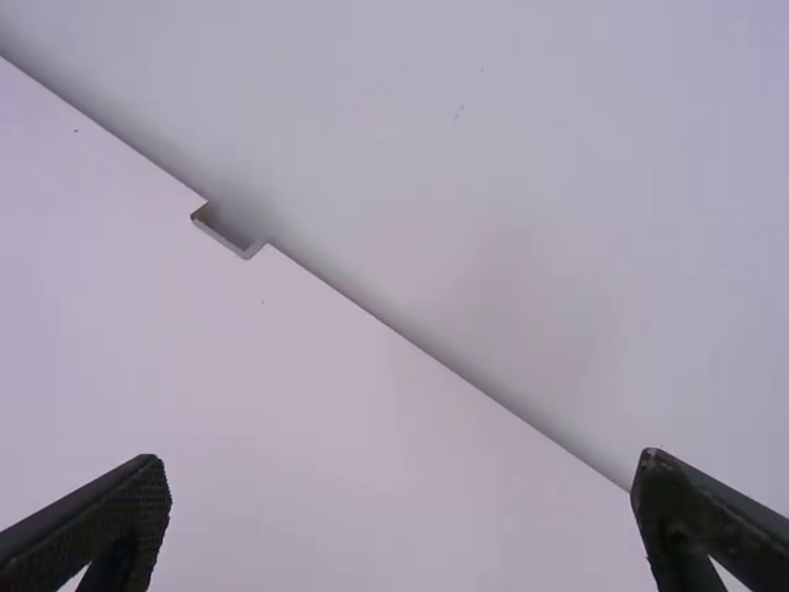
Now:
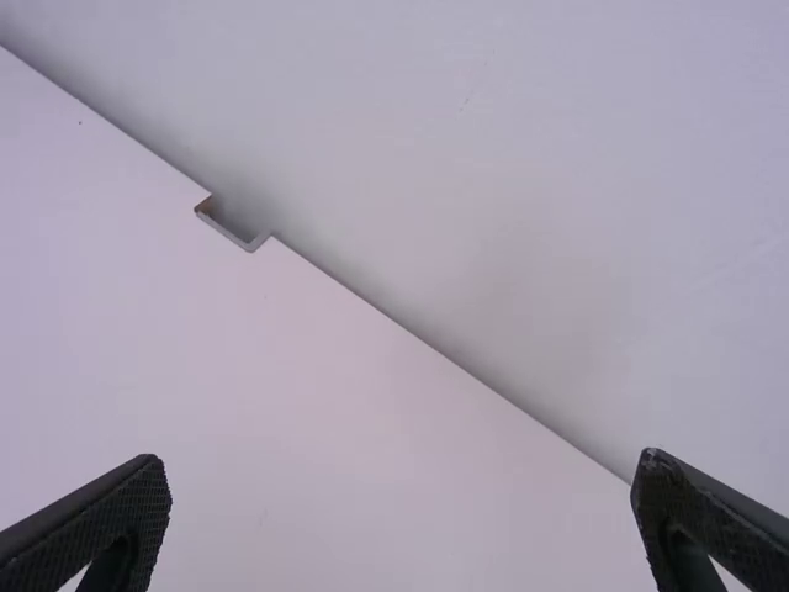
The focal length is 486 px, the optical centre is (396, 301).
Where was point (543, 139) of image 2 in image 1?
[538, 147]
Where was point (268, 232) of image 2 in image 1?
[264, 239]
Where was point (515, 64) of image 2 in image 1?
[510, 73]
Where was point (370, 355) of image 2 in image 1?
[367, 362]
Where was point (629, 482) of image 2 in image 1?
[626, 487]
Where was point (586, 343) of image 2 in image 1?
[582, 349]
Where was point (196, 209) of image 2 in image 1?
[192, 216]
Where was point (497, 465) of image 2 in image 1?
[494, 471]
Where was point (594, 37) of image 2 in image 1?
[588, 46]
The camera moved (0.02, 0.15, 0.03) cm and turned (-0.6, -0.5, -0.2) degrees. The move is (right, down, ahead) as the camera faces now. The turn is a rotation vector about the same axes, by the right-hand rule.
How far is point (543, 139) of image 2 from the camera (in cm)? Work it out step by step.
Same point in image 1: (538, 147)
Lens distortion: small
Without the rotation = (538, 147) rotated by (0.6, 0.5, 0.2) degrees = (544, 141)
Parallax in y = 141 - 139 = 2 px, too small to triangulate
Estimated depth: about 31.7 cm
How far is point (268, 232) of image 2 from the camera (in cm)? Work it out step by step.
Same point in image 1: (264, 239)
Lens distortion: small
Without the rotation = (264, 239) rotated by (0.6, 0.5, 0.2) degrees = (269, 234)
Parallax in y = 234 - 232 = 2 px, too small to triangulate
Estimated depth: about 45.3 cm
